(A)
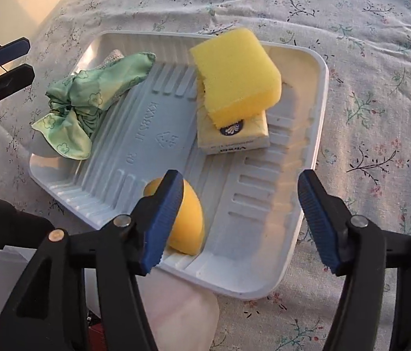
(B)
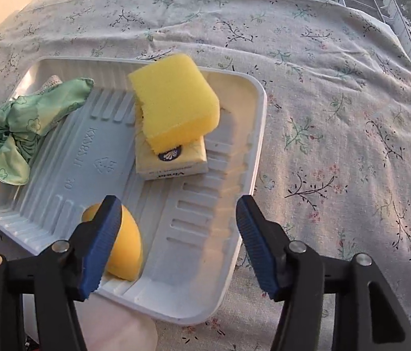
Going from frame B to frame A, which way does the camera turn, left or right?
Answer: left
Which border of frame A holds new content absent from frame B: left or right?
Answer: left
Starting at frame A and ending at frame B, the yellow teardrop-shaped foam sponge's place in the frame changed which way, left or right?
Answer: left
